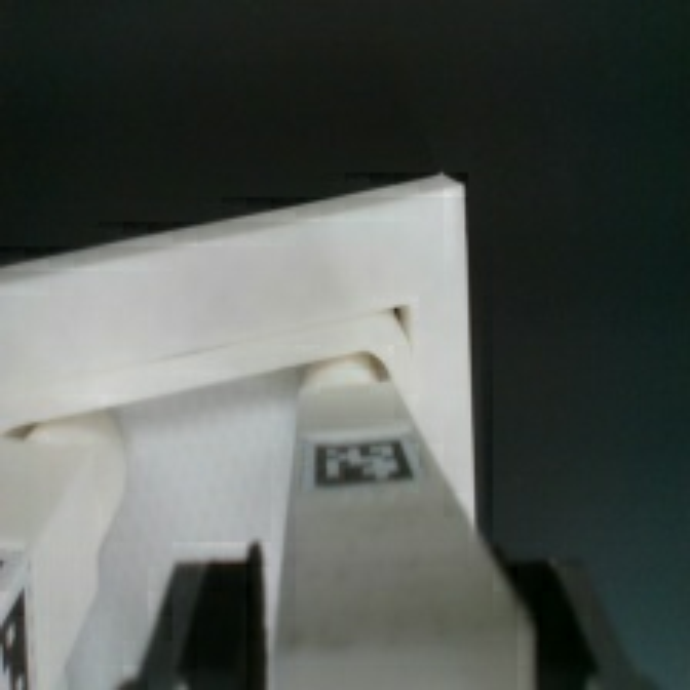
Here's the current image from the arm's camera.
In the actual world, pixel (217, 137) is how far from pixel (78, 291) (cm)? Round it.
6 centimetres
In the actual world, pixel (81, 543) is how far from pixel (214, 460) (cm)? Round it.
5 centimetres
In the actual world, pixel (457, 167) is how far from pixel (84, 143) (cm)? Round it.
14 centimetres
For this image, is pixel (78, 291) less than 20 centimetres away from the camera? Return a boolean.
True
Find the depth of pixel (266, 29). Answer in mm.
178 millimetres
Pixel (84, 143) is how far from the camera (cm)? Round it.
18 centimetres
